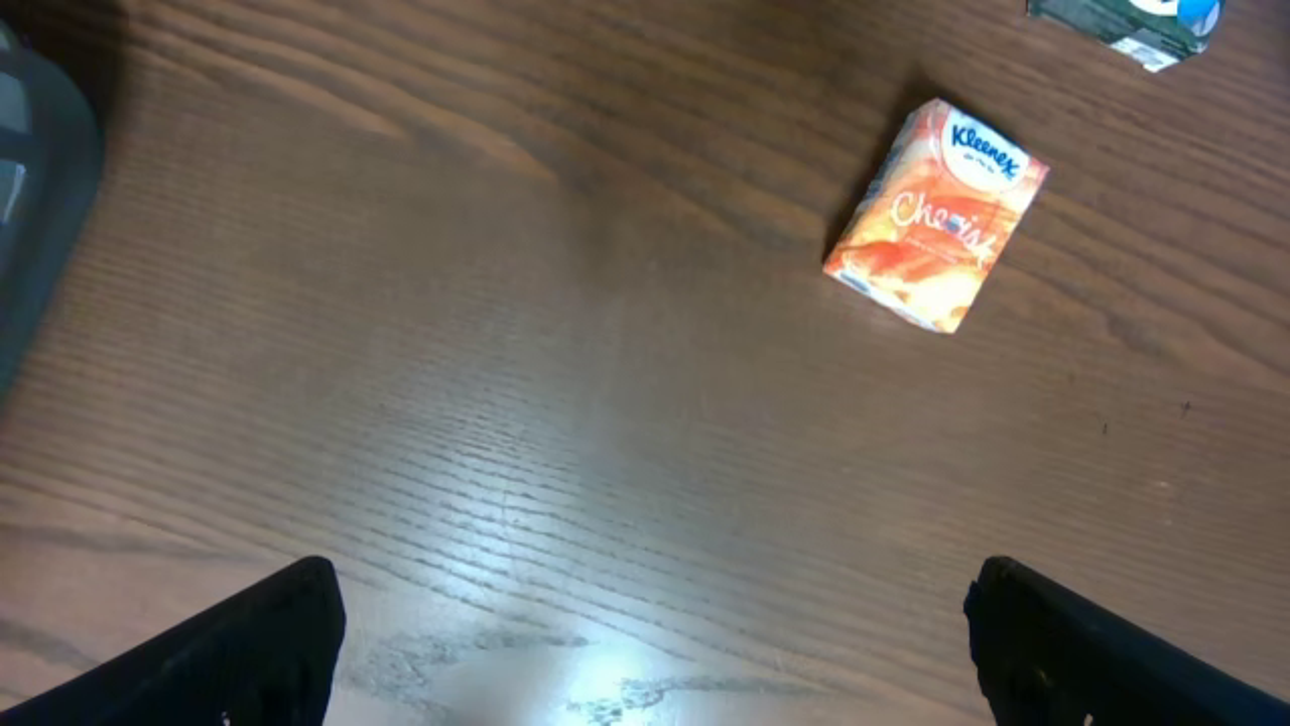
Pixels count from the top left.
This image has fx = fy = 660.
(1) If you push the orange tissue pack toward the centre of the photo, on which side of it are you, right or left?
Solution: right
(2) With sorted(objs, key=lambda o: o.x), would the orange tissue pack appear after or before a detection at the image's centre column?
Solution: after
